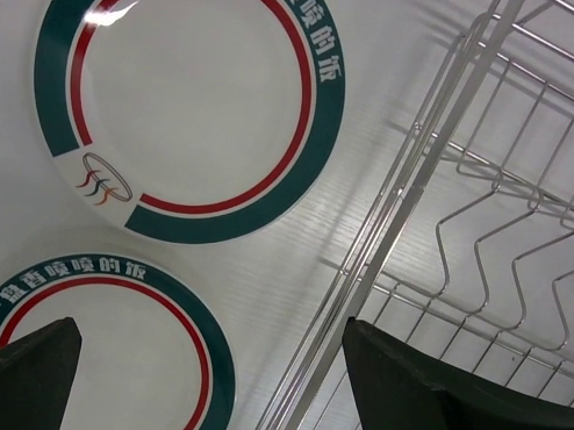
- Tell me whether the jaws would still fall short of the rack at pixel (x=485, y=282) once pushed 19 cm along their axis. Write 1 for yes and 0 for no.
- 0
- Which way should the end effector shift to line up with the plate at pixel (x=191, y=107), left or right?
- Left.
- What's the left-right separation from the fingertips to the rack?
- Right: 20.5 cm.
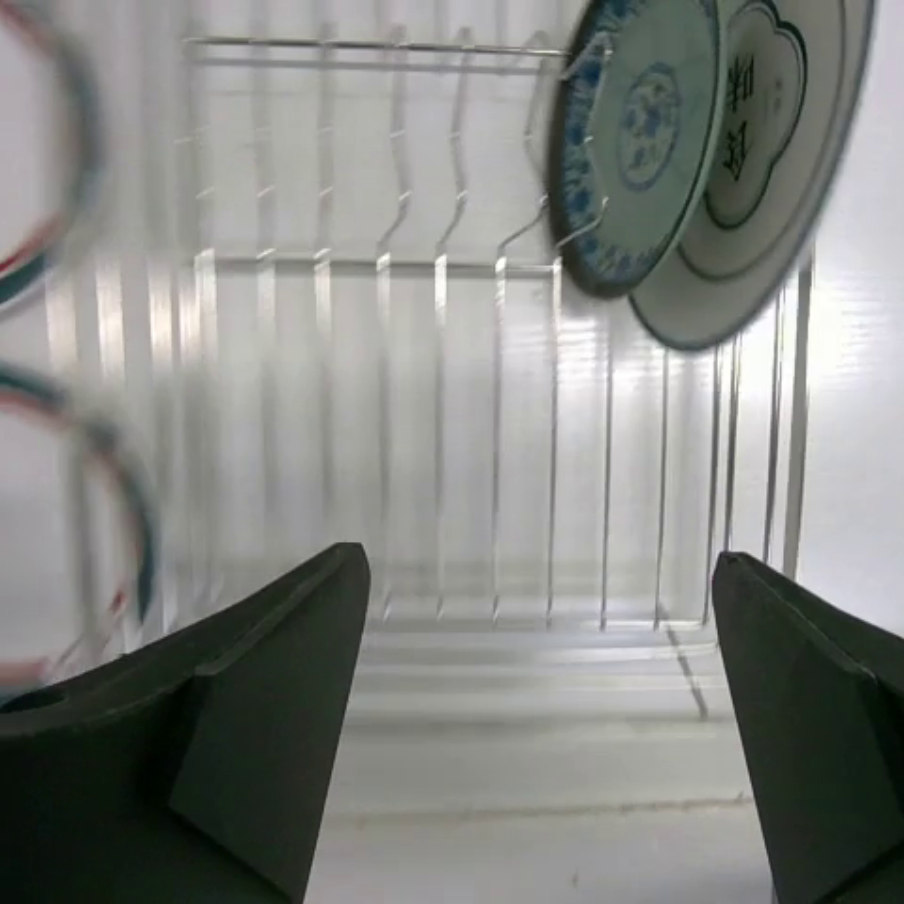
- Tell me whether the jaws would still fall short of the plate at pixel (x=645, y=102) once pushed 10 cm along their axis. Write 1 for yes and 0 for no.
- 1
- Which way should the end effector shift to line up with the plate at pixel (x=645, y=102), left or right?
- Right.
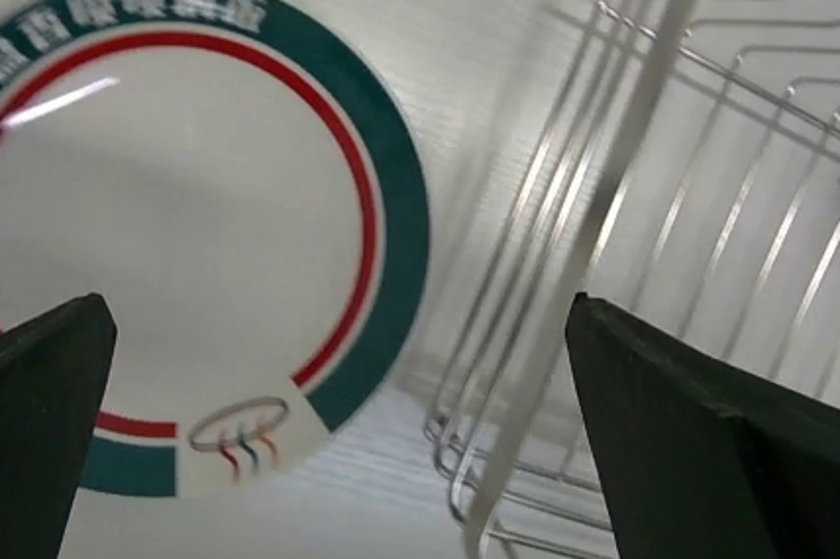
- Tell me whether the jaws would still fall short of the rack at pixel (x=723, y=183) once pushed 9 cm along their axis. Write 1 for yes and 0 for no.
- 1
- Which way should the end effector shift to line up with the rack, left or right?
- Right.
